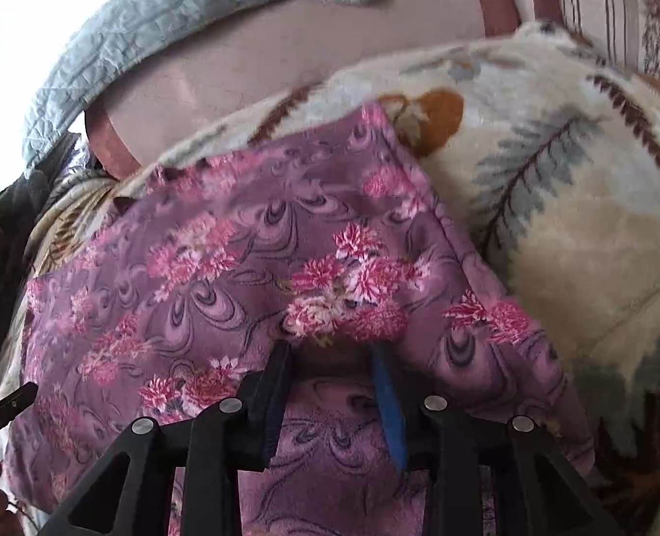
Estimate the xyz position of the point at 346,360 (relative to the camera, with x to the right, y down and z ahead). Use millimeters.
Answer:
(6, 34, 107)

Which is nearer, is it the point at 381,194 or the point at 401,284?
the point at 401,284

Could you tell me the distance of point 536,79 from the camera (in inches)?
7.48

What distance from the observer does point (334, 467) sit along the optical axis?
3.26 inches

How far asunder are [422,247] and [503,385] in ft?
0.21

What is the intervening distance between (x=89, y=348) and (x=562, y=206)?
11.84 inches

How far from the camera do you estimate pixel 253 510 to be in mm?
76

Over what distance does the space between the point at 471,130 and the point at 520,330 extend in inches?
5.79

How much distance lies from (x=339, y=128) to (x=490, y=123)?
0.11 m

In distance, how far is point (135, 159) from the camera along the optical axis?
0.40 metres

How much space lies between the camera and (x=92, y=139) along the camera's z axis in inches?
14.49

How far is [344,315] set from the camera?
11.5 centimetres

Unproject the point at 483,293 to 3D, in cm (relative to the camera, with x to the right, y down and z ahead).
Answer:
(5.8, 1.0, 10.3)

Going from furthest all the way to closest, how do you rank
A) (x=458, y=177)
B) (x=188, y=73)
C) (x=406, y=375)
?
(x=188, y=73) > (x=458, y=177) > (x=406, y=375)

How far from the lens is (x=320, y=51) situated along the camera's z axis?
1.094 ft

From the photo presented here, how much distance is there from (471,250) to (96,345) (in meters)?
0.23

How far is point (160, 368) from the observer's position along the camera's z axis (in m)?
0.12

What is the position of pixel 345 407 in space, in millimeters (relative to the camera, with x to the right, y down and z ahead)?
(5, 48, 95)

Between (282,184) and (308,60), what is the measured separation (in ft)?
0.95

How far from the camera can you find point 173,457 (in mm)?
60

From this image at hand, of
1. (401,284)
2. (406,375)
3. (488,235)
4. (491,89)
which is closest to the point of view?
(406,375)

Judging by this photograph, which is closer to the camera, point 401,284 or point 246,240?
point 401,284

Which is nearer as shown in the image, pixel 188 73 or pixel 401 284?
pixel 401 284
